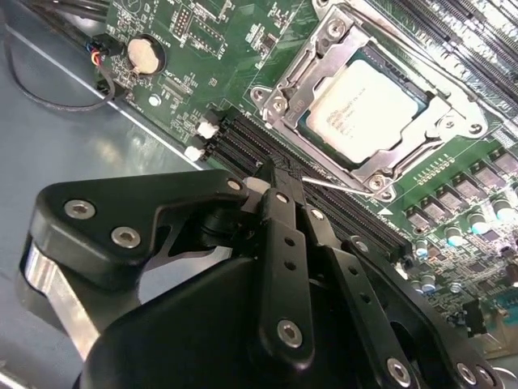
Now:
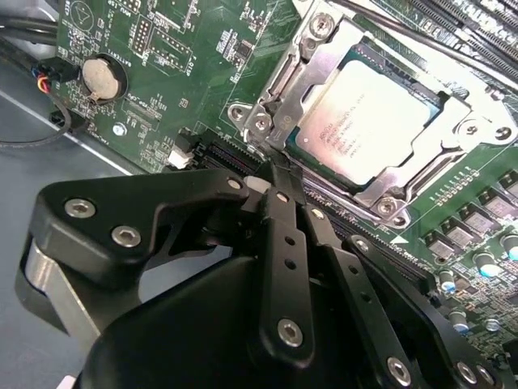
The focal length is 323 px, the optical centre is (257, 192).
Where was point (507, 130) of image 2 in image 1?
[479, 127]
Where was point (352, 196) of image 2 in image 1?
[349, 172]
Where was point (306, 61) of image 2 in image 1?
[320, 56]
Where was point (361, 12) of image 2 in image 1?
[369, 20]
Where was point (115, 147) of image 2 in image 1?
[149, 116]
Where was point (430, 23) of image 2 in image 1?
[424, 34]
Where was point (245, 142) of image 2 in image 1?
[263, 120]
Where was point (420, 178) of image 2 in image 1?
[406, 161]
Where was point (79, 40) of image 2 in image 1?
[126, 21]
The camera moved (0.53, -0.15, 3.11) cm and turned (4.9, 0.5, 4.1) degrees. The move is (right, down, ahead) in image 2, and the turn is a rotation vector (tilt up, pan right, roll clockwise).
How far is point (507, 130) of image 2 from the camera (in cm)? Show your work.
Match in image 1: (479, 127)
Lens distortion: small
Corrected for the turn = (479, 127) rotated by (-4.9, -0.5, -4.1) degrees = (467, 140)
Disparity in x = 467 - 507 = -40 px
Pixels from centre = 467 - 257 = 210 px
Depth = (focal length × move right - pixels from centre × move ahead) / disparity = (323 × 0.53 - 210 × 3.11) / (-40) = (171.19 - 653.1) / (-40) = -481.91 / (-40) = 12.0 cm
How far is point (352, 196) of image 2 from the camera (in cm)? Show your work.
Match in image 1: (349, 172)
Lens distortion: small
Corrected for the turn = (349, 172) rotated by (-4.9, -0.5, -4.1) degrees = (345, 193)
Disparity in x = 345 - 352 = -7 px, too small to triangulate
Depth by eye ≈ 15.1 cm
